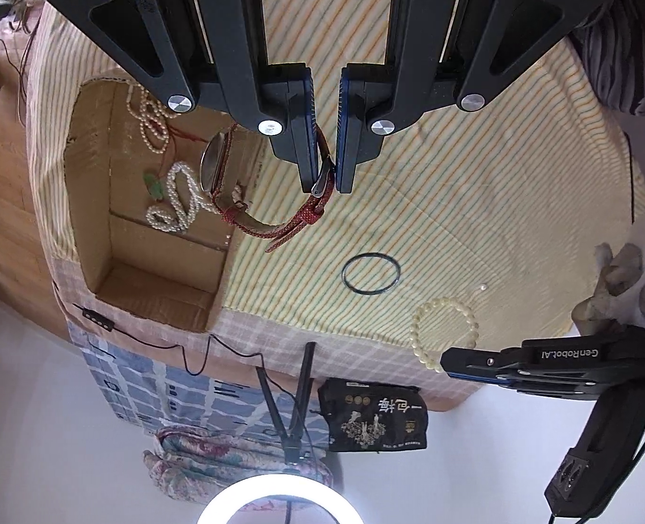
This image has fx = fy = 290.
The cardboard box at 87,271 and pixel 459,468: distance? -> about 86.5cm
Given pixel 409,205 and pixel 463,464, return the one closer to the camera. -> pixel 409,205
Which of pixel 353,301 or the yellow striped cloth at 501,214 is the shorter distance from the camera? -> the yellow striped cloth at 501,214
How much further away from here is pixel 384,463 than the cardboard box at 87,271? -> about 55.2cm
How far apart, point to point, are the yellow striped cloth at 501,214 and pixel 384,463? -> about 90.6cm
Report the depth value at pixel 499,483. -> about 43.1cm
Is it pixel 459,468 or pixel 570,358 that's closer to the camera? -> pixel 570,358
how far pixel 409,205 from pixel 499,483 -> about 66.7cm
